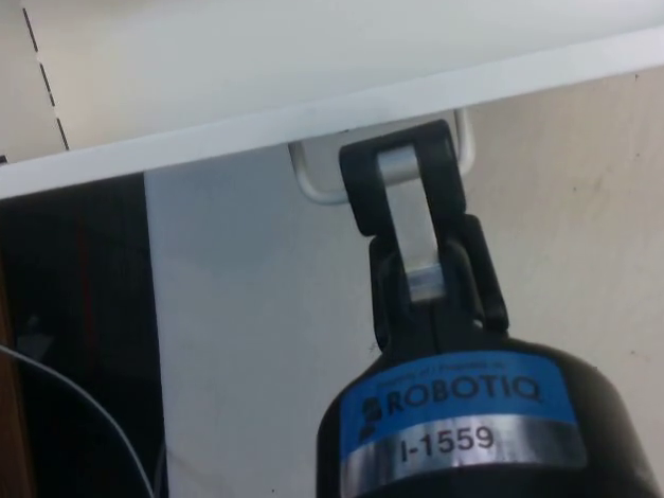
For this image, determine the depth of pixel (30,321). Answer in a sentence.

Measured from the camera, pixel (30,321) is 170.2 cm away.

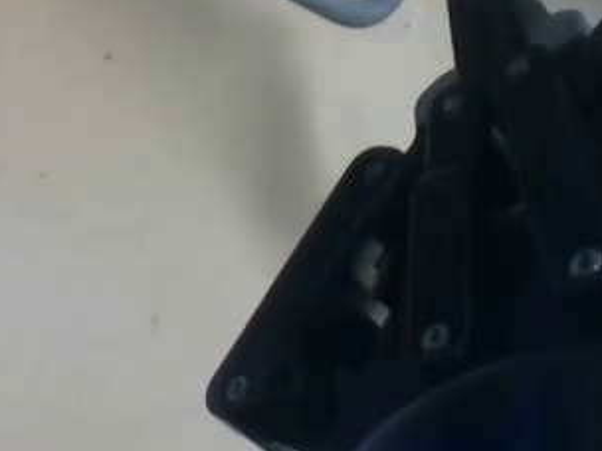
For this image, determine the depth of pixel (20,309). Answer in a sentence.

Measured from the camera, pixel (20,309) is 57.1 cm away.

